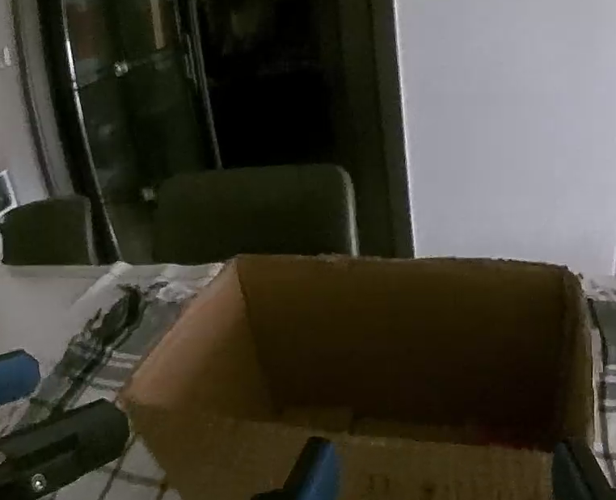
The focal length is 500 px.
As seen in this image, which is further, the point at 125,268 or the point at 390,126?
the point at 390,126

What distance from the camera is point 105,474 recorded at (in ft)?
1.29

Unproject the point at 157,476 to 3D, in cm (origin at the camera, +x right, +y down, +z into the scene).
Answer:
(-13.8, 18.2, 38.1)

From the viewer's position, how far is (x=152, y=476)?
38.3cm

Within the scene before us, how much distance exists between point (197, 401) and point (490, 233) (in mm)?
1197

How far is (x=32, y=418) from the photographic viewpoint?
0.49 metres

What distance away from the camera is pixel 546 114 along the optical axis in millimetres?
1133

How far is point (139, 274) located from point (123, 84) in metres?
1.27

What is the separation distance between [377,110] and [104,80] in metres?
1.09

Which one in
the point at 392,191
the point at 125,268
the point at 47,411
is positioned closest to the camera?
the point at 47,411

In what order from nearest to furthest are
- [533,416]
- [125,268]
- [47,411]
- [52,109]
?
[533,416], [47,411], [125,268], [52,109]

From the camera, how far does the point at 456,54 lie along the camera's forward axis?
115.8 cm

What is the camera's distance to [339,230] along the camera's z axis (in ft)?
2.24

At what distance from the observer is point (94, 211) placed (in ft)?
6.64

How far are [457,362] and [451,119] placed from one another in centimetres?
104.4

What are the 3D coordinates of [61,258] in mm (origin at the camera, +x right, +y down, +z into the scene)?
(-506, 2, 923)

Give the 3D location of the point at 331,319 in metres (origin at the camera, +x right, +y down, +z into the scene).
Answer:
(0.016, 0.048, 0.343)

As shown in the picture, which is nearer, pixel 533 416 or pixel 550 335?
pixel 550 335

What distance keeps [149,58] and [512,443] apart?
5.696ft

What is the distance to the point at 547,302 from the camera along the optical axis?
272 mm

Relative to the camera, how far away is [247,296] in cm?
36.4

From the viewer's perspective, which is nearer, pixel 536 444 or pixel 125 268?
pixel 536 444

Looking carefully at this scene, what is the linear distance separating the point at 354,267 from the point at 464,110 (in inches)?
40.84
